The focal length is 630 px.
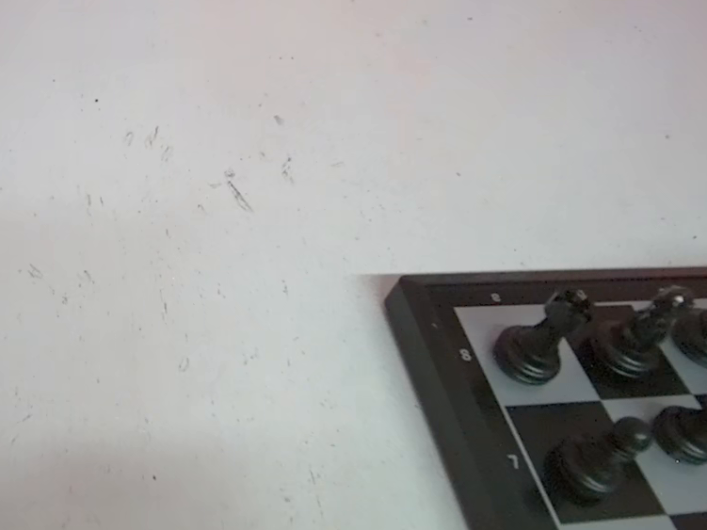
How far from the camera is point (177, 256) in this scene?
0.220 m

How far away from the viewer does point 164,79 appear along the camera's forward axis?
283 millimetres

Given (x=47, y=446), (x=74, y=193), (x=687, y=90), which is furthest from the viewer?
(x=687, y=90)

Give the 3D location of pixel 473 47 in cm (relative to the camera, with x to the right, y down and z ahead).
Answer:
(5.9, -11.1, 37.9)

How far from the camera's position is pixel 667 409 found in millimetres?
220

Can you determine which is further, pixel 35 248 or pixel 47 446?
pixel 35 248

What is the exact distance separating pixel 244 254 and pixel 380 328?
0.173 feet

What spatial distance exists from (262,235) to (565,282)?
0.103m

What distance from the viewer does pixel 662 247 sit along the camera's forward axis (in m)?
0.311

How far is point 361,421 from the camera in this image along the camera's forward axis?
8.04 inches

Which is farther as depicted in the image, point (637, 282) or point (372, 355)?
point (637, 282)

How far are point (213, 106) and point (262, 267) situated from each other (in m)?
0.090

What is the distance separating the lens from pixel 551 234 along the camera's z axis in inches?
11.57

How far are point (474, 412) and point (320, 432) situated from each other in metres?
0.043

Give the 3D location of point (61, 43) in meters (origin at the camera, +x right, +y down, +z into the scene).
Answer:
(-0.137, -0.100, 0.276)

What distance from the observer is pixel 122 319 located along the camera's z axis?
7.72 inches

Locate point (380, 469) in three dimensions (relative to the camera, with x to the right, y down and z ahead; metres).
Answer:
(0.006, 0.055, 0.197)

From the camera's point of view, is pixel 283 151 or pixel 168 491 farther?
pixel 283 151

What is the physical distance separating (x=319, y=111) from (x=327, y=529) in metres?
0.182

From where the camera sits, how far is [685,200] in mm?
339

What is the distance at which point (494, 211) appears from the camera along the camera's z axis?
0.292 m

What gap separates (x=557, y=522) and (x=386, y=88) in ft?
0.670

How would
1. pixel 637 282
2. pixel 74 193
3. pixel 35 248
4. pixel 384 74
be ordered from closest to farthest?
pixel 35 248 → pixel 74 193 → pixel 637 282 → pixel 384 74
